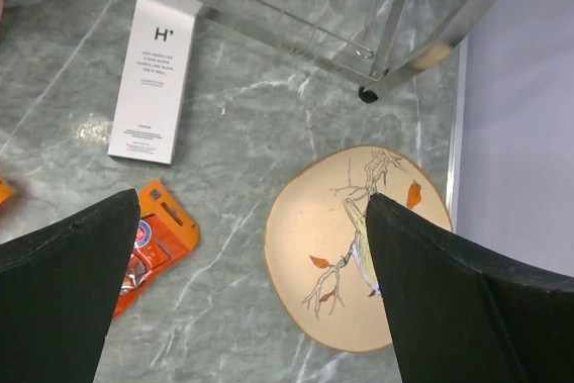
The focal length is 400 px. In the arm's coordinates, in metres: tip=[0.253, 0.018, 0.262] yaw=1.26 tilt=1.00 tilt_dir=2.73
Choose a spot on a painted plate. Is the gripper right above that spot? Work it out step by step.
Painted plate: pixel (352, 245)
Where the gripper would land: (218, 199)
Error right in the picture: about 0.138 m
Error up in the picture: about -0.046 m
Picture right, in the arm's axes = (cos(yaw), sin(yaw)) = (cos(1.26), sin(1.26)) = (0.306, 0.952)
Picture up, in the arm's axes = (-sin(yaw), cos(yaw)) = (-0.952, 0.306)
Move = error right * picture right + error up * picture up = 0.138 * (0.306, 0.952) + (-0.046) * (-0.952, 0.306) = (0.086, 0.117) m
Target = tip + move = (0.253, 0.018) + (0.086, 0.117) = (0.339, 0.135) m
Length of the move = sqrt(0.086^2 + 0.117^2) = 0.145 m
Lined up (within 0.02 m)? 0.145 >= 0.02, so no
